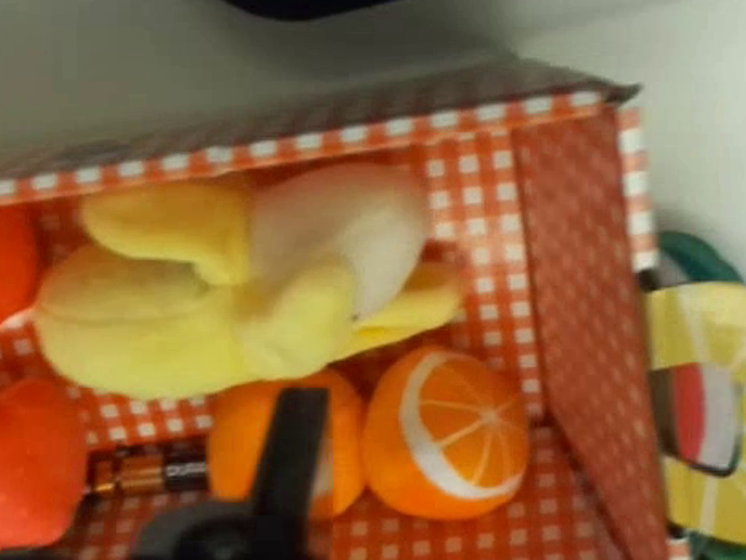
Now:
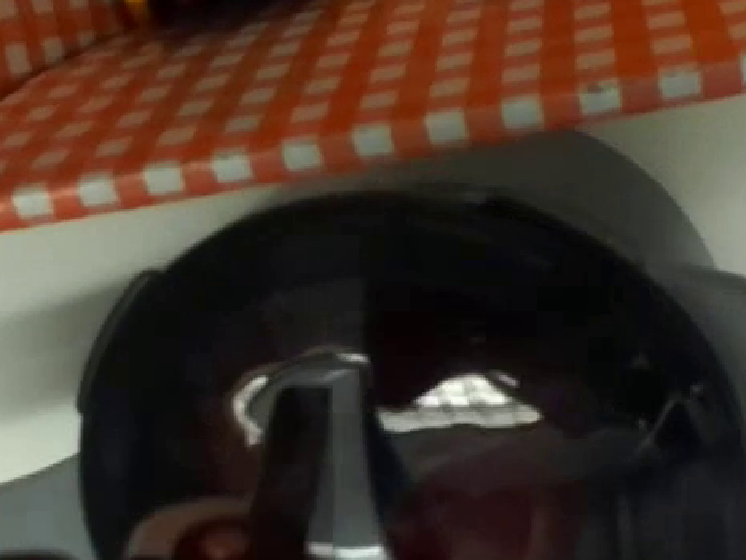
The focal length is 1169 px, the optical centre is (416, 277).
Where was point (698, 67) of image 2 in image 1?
out of view
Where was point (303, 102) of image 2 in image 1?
out of view
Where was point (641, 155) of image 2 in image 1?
hidden
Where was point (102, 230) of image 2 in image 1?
out of view
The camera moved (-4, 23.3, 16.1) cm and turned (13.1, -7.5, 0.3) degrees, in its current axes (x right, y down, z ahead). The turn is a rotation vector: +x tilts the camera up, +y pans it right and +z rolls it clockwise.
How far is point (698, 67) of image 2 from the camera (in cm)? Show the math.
In image 1: out of view, so can't triangulate
Depth by eye ≈ 15.3 cm
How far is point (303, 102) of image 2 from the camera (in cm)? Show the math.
In image 1: out of view, so can't triangulate
Depth by eye ≈ 17.6 cm
